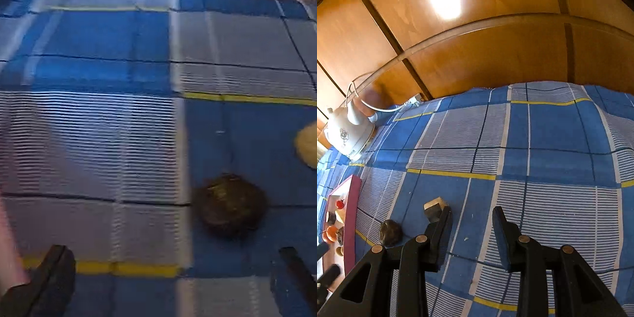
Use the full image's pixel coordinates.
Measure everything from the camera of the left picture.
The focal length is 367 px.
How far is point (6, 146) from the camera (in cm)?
25.6
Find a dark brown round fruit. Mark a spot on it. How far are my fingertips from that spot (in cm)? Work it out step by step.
Where the fingertips would meet: pixel (170, 250), depth ≈ 13.1 cm
Dark brown round fruit: pixel (230, 205), depth ≈ 20.9 cm
Ahead = object depth − fingertip depth = 20.9 − 13.1 = 7.8 cm
Right of the fingertips ≈ 3.4 cm
Down from the fingertips ≈ -0.5 cm
Distance = √(ahead² + right² + down²) = √(7.8² + 3.4² + (-0.5)²) = 8.5 cm
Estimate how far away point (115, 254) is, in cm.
20.8
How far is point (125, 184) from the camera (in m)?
0.24
